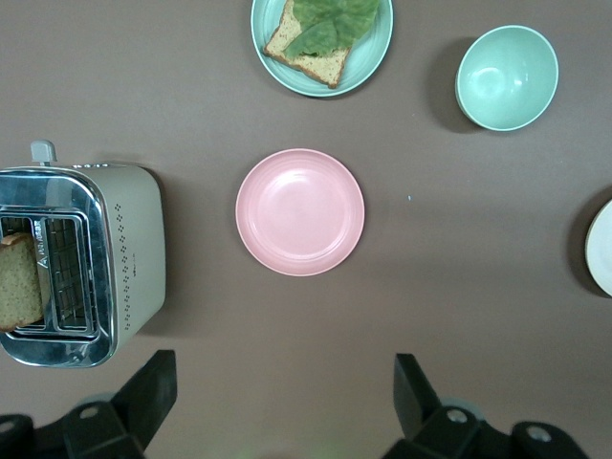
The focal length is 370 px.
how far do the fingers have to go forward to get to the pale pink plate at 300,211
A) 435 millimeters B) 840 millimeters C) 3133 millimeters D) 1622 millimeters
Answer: A
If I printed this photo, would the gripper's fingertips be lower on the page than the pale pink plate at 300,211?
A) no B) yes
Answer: B
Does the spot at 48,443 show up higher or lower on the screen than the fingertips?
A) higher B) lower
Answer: B
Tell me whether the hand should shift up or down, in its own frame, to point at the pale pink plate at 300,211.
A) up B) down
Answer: A
